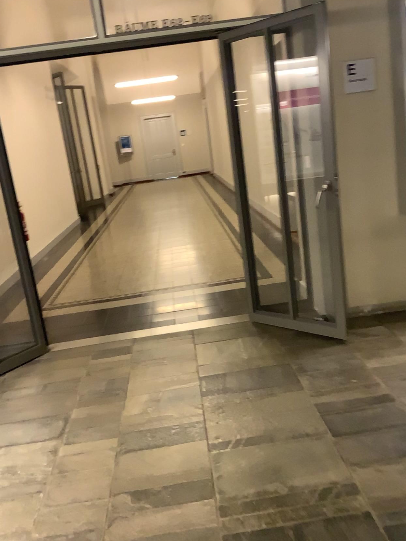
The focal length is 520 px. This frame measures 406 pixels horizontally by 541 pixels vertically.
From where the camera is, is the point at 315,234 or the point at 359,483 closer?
the point at 359,483

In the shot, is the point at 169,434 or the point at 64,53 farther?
the point at 64,53

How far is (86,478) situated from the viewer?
243 centimetres

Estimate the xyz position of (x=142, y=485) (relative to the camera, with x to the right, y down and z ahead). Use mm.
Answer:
(-265, 946, 2321)

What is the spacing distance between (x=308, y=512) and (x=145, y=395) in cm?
133

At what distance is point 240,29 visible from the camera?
3.58 meters

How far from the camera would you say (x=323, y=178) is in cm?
353

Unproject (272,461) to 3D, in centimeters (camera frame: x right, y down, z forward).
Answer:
(31, 86, 237)

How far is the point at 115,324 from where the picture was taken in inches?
173

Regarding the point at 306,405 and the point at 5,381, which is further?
the point at 5,381

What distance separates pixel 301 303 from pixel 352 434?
1.41 m

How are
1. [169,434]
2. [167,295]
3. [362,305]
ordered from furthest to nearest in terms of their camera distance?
[167,295], [362,305], [169,434]

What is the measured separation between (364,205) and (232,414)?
187 centimetres

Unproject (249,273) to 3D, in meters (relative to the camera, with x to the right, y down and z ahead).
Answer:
(0.36, 0.02, 4.00)

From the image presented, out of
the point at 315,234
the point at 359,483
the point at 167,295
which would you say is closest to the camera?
the point at 359,483

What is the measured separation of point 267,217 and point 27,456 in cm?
280

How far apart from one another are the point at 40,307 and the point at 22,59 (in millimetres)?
2002

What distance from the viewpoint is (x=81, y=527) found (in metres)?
2.13

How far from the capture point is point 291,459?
2372 millimetres

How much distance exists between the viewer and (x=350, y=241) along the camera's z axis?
382cm

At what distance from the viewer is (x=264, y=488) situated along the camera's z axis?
2.21 meters

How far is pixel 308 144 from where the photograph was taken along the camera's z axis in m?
3.74

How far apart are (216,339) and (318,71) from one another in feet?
6.53
